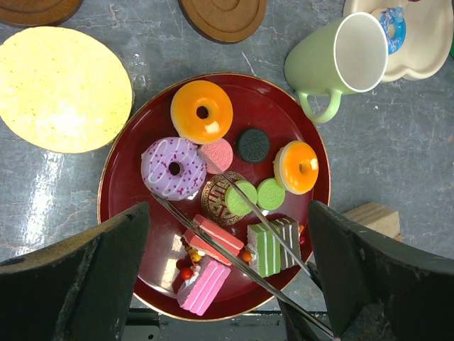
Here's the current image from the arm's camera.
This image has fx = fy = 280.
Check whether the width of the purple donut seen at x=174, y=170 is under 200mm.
yes
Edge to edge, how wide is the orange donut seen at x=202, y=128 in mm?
The orange donut seen at x=202, y=128: about 67mm.
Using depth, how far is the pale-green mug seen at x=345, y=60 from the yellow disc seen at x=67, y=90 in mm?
310mm
